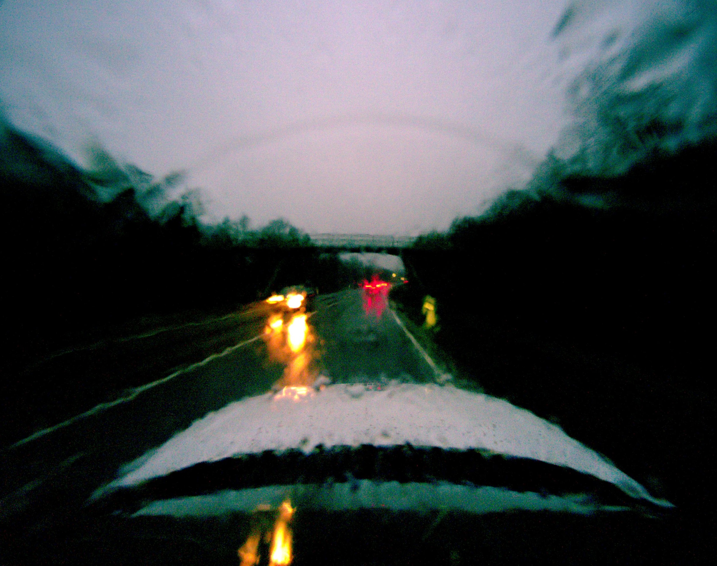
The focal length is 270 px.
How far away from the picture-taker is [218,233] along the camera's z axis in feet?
80.4

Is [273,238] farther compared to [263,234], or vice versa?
[273,238]

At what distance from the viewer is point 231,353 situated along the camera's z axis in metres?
6.11

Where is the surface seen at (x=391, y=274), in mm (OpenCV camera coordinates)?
(4994, -1276, 47563)

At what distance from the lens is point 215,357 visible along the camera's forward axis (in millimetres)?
5638

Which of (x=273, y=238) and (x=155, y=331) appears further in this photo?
(x=273, y=238)

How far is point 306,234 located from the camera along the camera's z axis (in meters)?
27.6

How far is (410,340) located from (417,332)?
1.50m

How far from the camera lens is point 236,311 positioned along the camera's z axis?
15902mm

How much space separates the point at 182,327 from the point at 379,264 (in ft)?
129

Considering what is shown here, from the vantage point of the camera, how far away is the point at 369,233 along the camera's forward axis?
99.1 ft

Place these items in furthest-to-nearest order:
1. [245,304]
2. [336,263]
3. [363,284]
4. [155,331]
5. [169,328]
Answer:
1. [336,263]
2. [363,284]
3. [245,304]
4. [169,328]
5. [155,331]

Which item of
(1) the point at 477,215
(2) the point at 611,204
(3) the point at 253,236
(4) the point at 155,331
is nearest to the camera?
(2) the point at 611,204

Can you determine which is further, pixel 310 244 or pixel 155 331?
pixel 310 244

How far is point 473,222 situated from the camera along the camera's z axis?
16.2 metres

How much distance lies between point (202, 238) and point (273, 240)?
7089mm

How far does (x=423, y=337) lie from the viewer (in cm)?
792

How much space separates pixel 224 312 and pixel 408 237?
22.7 metres

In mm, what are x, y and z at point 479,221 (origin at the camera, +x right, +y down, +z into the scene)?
(6979, -3542, 16146)

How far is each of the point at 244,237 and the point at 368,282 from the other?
1535 cm

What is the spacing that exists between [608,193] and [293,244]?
24067mm

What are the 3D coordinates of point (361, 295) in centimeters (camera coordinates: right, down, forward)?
(-19, 181, 3408)

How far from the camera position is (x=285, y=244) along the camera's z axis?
88.0ft
